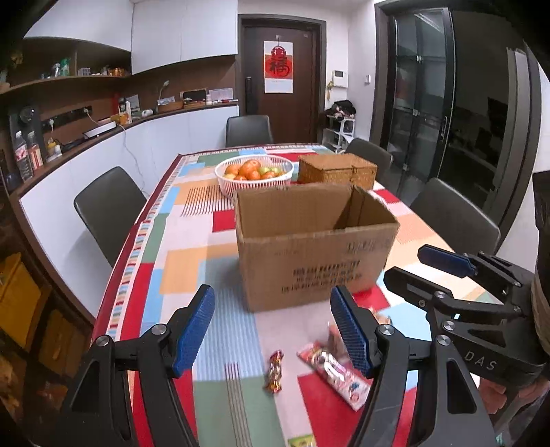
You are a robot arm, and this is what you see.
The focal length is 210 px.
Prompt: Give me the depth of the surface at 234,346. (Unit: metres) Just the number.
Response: 0.28

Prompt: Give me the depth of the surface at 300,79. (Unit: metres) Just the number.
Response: 1.95

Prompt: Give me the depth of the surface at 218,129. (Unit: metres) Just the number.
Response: 1.75

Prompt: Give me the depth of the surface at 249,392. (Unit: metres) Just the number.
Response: 0.22

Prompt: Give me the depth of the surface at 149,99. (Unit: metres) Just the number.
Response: 1.58

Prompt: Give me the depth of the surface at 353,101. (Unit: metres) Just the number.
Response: 1.88

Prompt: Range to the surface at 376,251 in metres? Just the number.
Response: 0.28

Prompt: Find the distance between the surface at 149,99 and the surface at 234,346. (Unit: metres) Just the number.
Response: 2.37

